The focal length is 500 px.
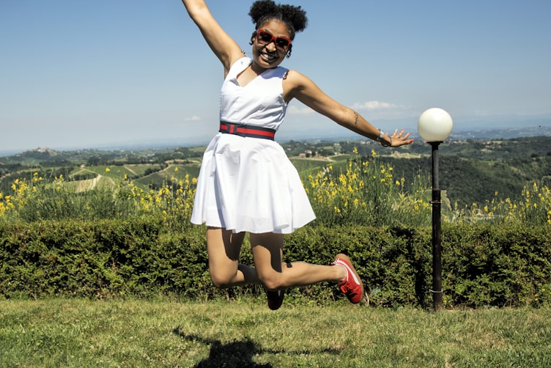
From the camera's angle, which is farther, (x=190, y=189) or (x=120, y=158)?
(x=120, y=158)

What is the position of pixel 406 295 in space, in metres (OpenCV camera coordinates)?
(1.48, 1.25, 5.71)

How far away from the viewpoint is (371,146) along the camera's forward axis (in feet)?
31.2

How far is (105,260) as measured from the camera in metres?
6.30

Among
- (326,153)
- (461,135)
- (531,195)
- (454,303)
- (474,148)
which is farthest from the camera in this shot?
(461,135)

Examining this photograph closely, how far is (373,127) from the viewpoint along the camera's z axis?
3453 mm

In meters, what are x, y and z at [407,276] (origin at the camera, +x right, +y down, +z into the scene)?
(1.49, 1.04, 5.68)

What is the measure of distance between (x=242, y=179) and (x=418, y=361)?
1.92 meters

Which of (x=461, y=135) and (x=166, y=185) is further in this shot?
(x=461, y=135)

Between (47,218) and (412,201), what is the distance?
5.49 metres

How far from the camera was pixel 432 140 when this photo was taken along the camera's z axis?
5.36 metres

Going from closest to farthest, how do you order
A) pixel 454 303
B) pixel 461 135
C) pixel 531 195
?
pixel 454 303 < pixel 531 195 < pixel 461 135

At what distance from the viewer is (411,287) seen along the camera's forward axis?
5.68m

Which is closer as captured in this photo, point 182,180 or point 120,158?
point 182,180

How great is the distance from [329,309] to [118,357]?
2.38 meters

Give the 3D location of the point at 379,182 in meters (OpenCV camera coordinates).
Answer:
(1.48, -0.02, 7.14)

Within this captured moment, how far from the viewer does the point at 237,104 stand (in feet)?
10.2

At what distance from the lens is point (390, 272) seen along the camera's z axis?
18.6 feet

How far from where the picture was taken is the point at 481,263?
18.1ft

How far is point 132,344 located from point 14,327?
3.85ft

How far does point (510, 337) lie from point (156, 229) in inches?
159

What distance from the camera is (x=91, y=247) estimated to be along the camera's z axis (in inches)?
249

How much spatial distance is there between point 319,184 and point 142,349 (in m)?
4.24
